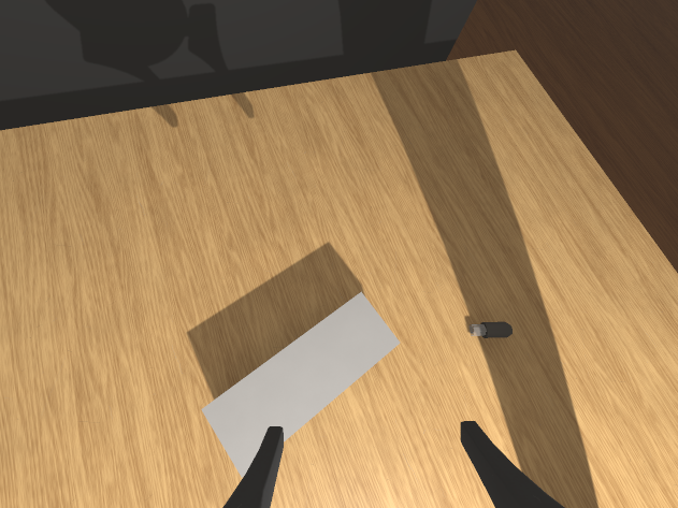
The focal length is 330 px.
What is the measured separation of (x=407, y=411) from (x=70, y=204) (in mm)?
413

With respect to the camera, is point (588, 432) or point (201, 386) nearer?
point (201, 386)

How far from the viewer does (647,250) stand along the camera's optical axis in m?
0.457

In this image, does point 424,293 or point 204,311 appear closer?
point 204,311

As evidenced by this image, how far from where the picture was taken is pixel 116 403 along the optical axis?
29.1 centimetres

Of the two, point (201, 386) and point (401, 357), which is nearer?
point (201, 386)

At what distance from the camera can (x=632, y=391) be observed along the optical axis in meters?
0.377

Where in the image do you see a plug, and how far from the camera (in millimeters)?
[491,330], 360 millimeters

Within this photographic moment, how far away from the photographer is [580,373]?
0.375 m

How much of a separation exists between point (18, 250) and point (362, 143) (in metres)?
0.395

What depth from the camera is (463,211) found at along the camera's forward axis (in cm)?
42.9

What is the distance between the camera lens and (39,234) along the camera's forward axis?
33.1 centimetres

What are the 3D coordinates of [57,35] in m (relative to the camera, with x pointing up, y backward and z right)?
(0.285, -0.427, -0.368)

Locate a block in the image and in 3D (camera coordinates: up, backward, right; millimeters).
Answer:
(300, 379), at (-102, -266, -31)

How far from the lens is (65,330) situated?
1.000 ft

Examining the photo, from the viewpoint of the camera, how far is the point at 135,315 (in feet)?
1.048

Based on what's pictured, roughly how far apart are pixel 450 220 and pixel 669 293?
0.313 metres

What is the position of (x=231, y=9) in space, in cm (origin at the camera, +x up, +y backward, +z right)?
(35.7, -47.6, -15.6)

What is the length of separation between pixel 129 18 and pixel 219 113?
0.617 feet
